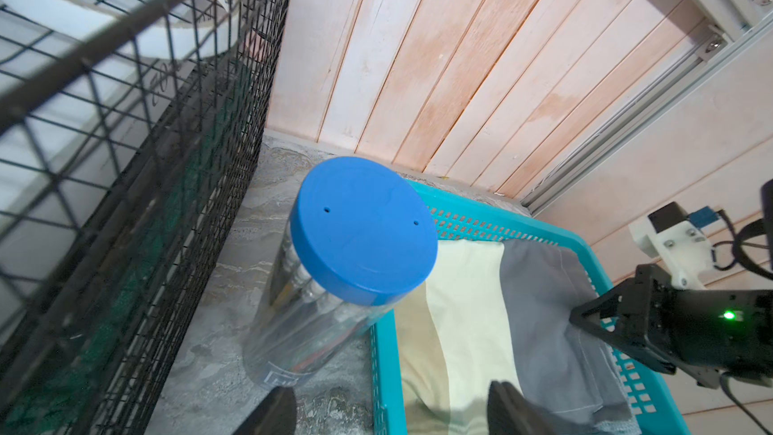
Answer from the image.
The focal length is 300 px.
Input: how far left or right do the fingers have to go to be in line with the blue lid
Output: Left by 1.2 cm.
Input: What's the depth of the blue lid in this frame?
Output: 12.8 cm.
